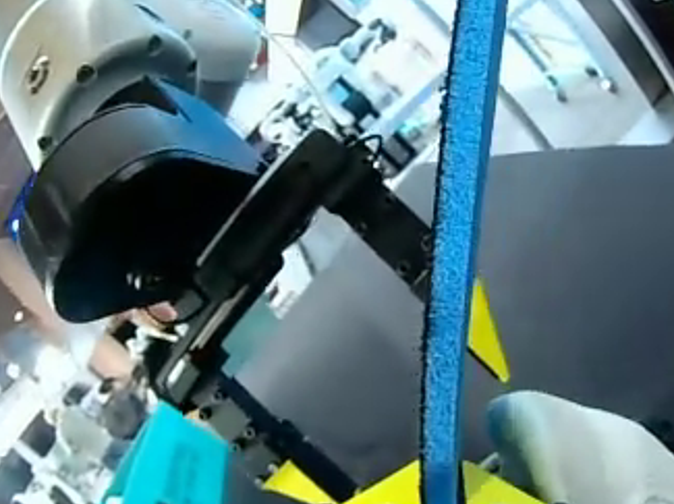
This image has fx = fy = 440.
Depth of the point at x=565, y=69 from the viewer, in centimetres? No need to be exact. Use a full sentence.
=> As far as I can tell, the point at x=565, y=69 is 273 cm from the camera.
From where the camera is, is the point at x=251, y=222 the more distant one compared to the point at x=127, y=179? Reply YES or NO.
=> YES
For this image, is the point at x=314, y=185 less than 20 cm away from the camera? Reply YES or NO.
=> YES
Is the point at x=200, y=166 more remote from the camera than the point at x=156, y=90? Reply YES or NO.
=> NO
